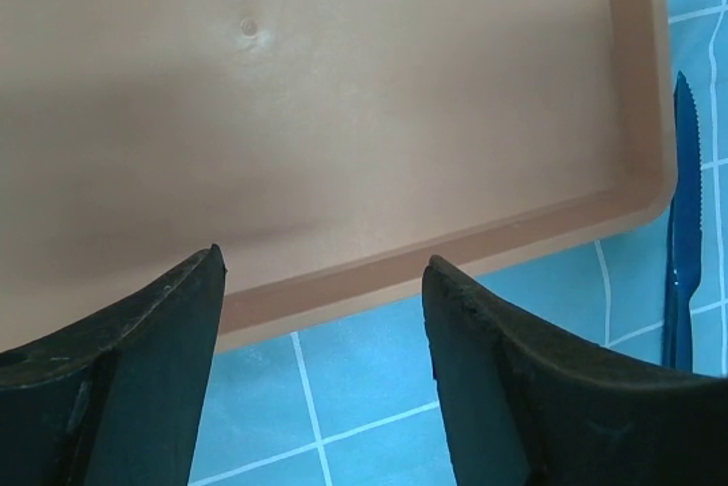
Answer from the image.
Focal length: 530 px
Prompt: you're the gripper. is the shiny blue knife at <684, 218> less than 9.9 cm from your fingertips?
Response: No

